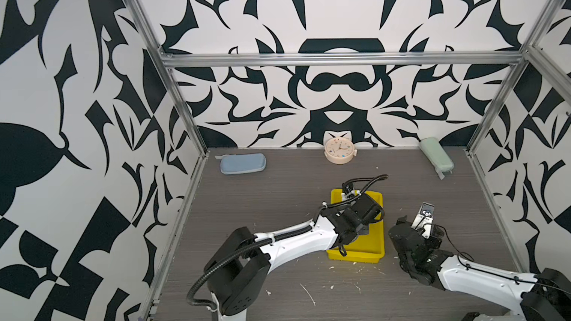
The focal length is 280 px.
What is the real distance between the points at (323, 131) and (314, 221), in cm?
69.2
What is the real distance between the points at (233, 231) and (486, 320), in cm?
58.0
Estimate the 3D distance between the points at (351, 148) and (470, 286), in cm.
74.8
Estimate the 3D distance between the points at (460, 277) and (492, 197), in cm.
70.6
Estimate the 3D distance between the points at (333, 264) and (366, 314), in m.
0.176
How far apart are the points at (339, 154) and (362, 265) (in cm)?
47.2
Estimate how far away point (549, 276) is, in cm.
46.7
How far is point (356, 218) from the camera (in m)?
0.666
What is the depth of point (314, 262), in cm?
91.3
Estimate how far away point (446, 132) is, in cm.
121.9
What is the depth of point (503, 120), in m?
1.083
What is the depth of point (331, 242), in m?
0.596
